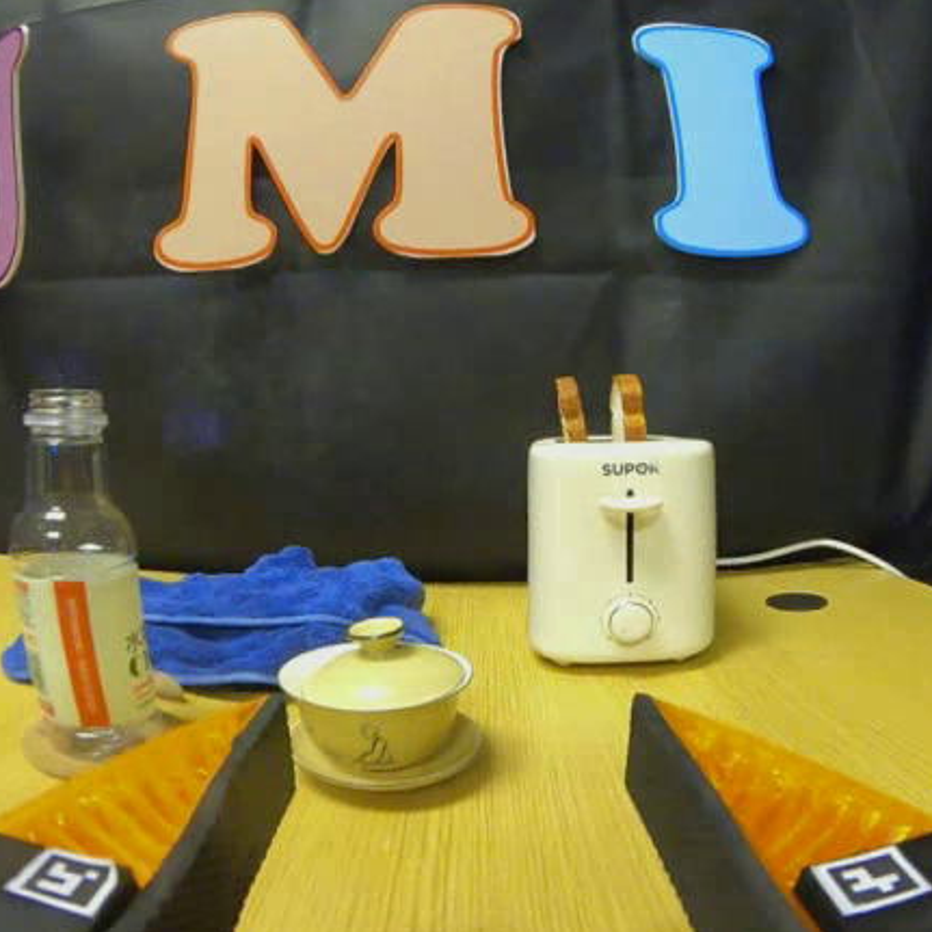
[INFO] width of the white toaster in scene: 12.4 centimeters
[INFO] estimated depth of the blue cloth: 42.4 centimeters
